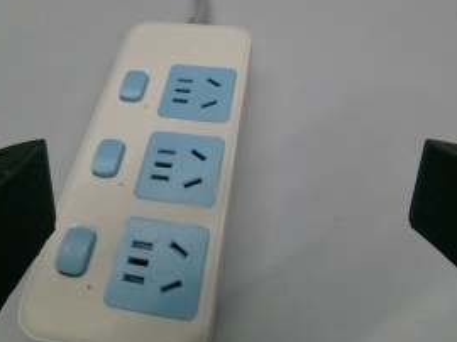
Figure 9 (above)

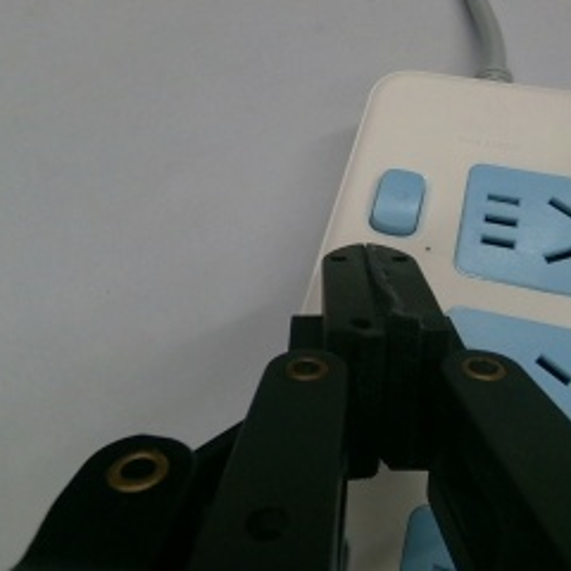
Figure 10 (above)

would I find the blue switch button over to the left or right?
right
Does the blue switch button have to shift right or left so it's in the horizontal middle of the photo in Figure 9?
right
